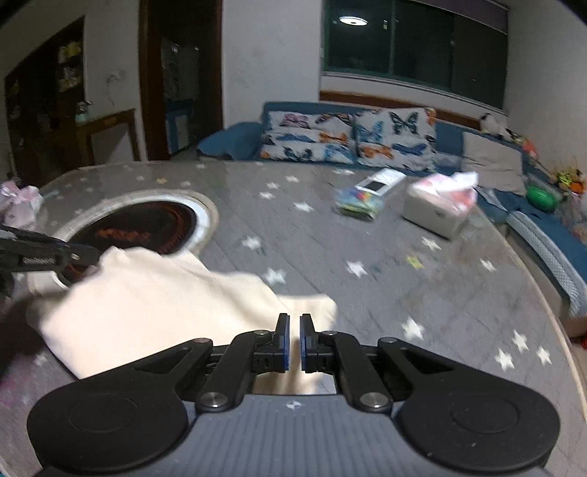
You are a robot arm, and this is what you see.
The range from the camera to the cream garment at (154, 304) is 216 millimetres.
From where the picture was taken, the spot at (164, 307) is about 214 millimetres away.
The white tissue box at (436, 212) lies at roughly 349 millimetres from the camera.
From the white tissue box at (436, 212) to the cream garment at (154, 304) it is 369 millimetres.
